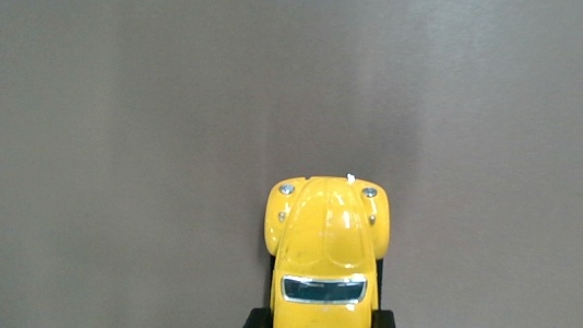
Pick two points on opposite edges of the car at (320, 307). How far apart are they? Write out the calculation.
True size ≈ 3.7 cm
Opposite edges: (271, 307), (378, 307)
Size in pixels = 378 − 271 = 107 px
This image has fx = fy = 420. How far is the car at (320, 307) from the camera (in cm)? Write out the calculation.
Depth = focal length × true size ÷ size in pixels = 420 × 3.7 ÷ 107 = 14.5 cm
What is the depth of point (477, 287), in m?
0.20
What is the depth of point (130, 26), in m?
0.19
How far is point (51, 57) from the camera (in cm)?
19.0
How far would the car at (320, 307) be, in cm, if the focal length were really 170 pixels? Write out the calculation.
Depth = focal length × true size ÷ size in pixels = 170 × 3.7 ÷ 107 = 5.9 cm
